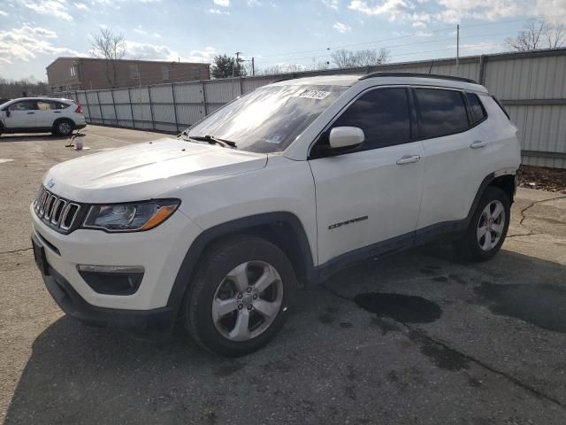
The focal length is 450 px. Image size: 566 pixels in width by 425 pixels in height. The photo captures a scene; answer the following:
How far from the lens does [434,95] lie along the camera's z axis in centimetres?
401

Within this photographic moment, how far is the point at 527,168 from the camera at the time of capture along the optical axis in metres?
9.68

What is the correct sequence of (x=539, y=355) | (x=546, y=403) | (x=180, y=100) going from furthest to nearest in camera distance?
(x=180, y=100) → (x=539, y=355) → (x=546, y=403)

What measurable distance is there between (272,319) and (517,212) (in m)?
5.16

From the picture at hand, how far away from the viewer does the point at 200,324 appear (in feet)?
8.74

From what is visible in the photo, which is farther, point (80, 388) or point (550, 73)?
point (550, 73)

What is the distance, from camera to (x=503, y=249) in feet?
16.7

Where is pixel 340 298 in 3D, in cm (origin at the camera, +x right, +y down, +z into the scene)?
(49, 74, 383)

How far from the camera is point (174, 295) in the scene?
8.39 ft

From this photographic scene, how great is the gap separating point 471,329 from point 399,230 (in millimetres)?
920

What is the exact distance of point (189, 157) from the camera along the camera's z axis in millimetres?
3059

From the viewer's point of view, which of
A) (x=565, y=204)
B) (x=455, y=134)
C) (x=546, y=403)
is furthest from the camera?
(x=565, y=204)

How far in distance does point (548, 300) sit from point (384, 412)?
219 centimetres

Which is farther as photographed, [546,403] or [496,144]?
[496,144]

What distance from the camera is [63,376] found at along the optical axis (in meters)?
2.75

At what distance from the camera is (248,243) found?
276cm

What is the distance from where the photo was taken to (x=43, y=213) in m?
2.95

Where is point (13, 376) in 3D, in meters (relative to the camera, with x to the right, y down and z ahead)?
(-1.66, 1.01, 2.76)

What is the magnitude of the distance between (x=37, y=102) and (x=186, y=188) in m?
19.9

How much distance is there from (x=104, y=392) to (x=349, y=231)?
6.25 ft

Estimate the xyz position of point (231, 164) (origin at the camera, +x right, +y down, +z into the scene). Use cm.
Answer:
(-32, -30, 280)

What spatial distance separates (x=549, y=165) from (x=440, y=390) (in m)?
8.69

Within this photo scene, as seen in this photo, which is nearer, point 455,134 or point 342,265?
point 342,265
